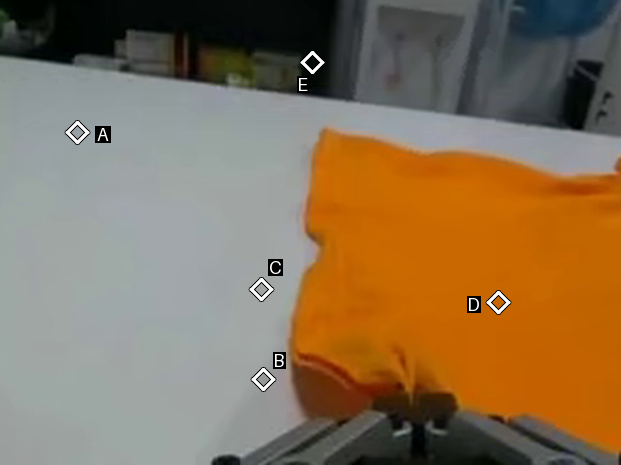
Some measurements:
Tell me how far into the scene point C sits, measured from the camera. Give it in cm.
The estimated depth of point C from the camera is 38.1 centimeters.
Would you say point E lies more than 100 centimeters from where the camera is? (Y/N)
Y
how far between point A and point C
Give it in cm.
The distance of point A from point C is about 28.4 centimeters.
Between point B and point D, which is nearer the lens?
Between point D and point B, the one more in the foreground is point B.
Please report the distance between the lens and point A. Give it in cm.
Point A lies at roughly 57.0 centimeters from the camera.
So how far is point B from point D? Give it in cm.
A straight line from point B to point D would be 16.7 centimeters long.
